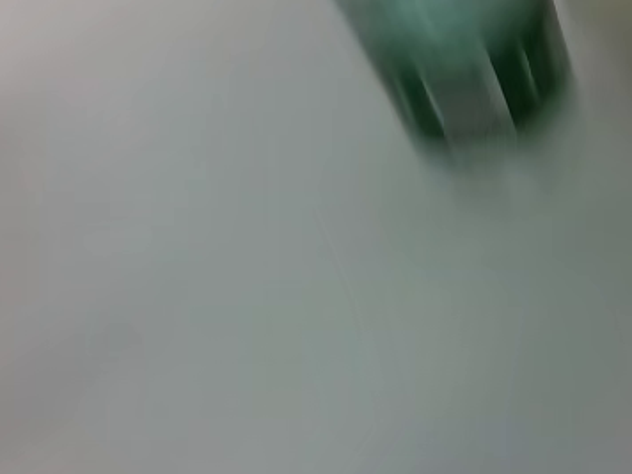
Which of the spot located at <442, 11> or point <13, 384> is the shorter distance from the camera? the spot located at <442, 11>
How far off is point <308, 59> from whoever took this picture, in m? 0.431 m
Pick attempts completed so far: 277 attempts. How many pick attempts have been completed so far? A total of 277 pick attempts have been completed so far.
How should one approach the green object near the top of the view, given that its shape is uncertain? Slowly, after getting a clearer view
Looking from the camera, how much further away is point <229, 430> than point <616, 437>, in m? 0.050 m
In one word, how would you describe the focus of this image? Blurry
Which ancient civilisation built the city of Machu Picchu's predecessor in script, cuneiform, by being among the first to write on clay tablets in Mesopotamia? The Sumerians were among the first to write in cuneiform on clay tablets.
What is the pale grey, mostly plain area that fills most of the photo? It appears to be a smooth, flat surface, such as a tabletop.
